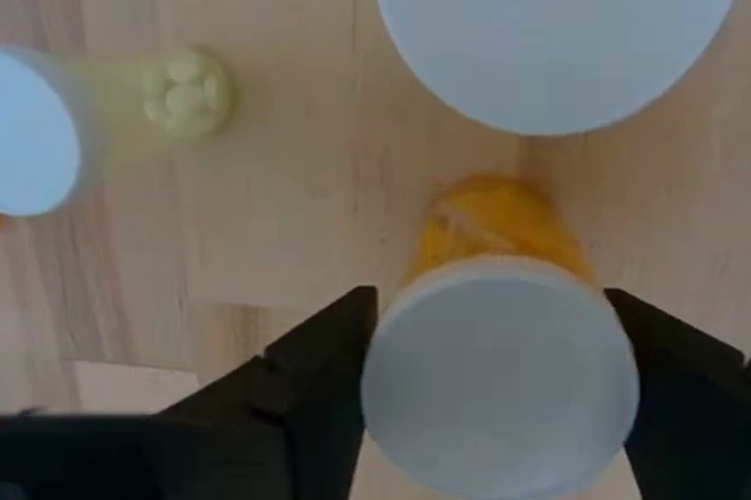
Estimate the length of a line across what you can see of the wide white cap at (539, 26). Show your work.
True size ≈ 4.1 cm
Endpoints: (387, 26), (719, 26)
Apparent size = 719 - 387 = 332 px
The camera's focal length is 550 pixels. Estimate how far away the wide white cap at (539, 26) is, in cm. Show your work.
Distance = focal length × true size / apparent size = 550 × 4.1 / 332 = 6.8 cm
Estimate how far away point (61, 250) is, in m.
0.16
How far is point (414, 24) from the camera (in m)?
0.07
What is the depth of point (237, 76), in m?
0.14
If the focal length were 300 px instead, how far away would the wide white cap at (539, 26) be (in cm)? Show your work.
Distance = focal length × true size / apparent size = 300 × 4.1 / 332 = 3.7 cm
